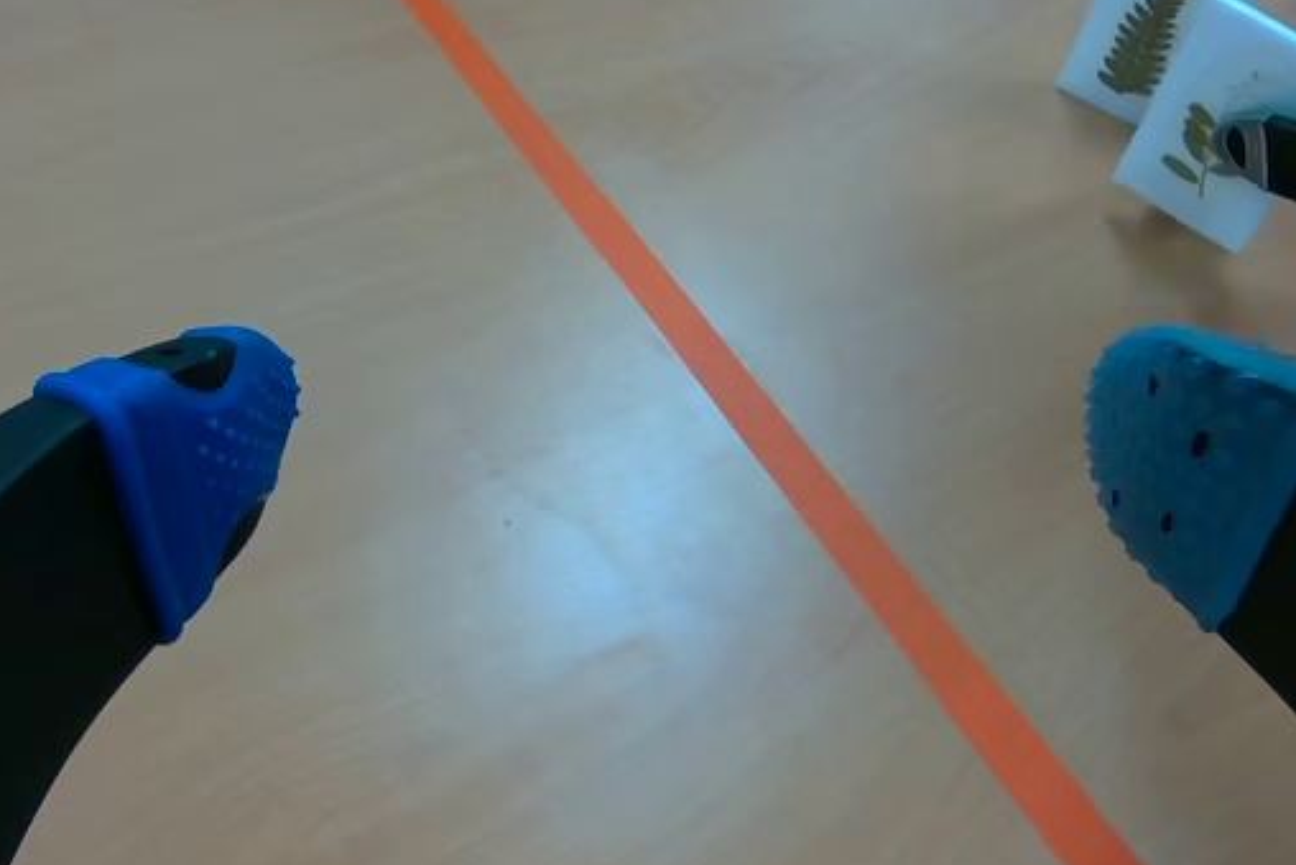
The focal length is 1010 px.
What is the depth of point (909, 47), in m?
0.53
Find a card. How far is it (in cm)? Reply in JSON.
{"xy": [1243, 65], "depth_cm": 38.4}
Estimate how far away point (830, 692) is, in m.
0.31
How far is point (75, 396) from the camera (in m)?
0.09
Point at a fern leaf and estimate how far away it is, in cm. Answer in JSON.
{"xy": [1134, 65], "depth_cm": 48.6}
